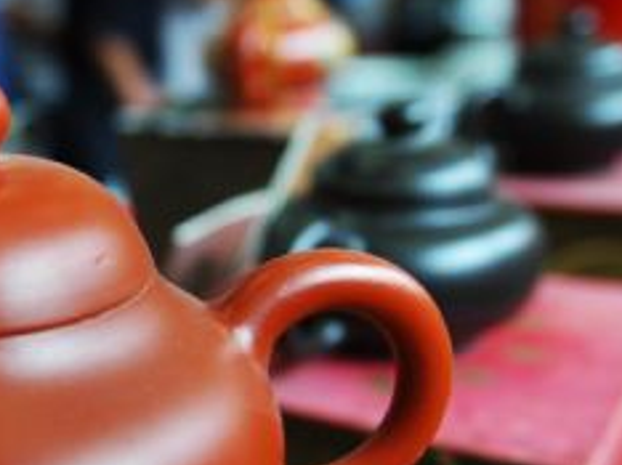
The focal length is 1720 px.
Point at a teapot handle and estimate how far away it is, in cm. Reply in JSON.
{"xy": [402, 333], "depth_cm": 33.5}
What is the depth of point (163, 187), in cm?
71.5
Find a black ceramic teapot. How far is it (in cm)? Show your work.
Pixel: (421, 219)
Edge pixels: (320, 168), (538, 275)
Size in the image = √((538 − 320)² + (275 − 168)²) = 243 px
True size ≈ 6.8 cm
Depth = focal length × true size ÷ size in the image = 1720 × 6.8 ÷ 243 = 48.1 cm
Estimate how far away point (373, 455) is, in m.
0.34
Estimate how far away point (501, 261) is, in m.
0.48
